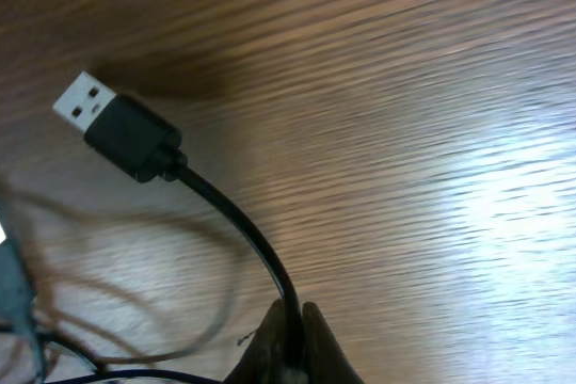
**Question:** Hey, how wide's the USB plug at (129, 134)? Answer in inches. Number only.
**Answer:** 0.6

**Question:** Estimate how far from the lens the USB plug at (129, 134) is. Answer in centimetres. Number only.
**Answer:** 7.9

